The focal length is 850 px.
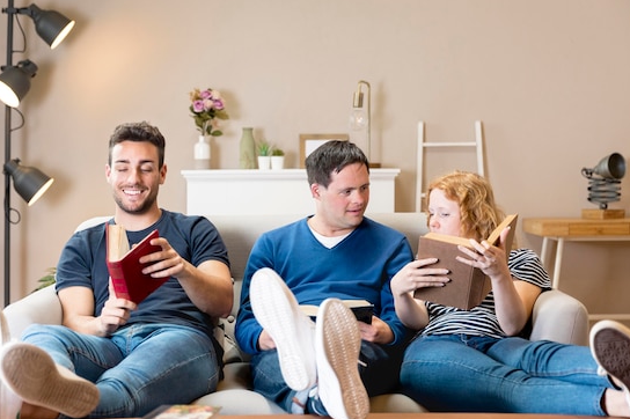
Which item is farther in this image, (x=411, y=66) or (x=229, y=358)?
(x=411, y=66)

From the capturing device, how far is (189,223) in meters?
2.63

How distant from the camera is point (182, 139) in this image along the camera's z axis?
15.3 feet

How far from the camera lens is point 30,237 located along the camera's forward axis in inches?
184

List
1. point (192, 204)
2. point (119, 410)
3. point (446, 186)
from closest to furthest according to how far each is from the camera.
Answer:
point (119, 410) < point (446, 186) < point (192, 204)

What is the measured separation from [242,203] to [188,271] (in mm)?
2139

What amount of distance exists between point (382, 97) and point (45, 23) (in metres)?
1.82

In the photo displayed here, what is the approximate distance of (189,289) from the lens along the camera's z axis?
7.76 ft

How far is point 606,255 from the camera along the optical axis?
4.79 meters

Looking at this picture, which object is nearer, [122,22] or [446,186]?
[446,186]

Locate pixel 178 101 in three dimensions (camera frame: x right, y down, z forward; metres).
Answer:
(-0.75, -0.59, 4.65)

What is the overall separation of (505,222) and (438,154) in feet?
8.33

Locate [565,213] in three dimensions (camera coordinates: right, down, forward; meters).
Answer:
(1.41, 0.02, 4.77)

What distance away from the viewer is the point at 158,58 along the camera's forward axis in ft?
15.3

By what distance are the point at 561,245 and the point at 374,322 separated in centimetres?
229

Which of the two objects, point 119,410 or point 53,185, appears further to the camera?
point 53,185

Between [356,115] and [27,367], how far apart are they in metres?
3.17

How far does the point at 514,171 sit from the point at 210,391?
2.91 metres

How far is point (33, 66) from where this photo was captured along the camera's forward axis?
14.6 feet

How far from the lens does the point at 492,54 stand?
4684 millimetres

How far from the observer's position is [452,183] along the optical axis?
8.13ft

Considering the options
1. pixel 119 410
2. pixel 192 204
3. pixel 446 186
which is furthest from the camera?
pixel 192 204

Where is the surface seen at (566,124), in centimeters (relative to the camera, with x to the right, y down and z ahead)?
(140, -47, 472)
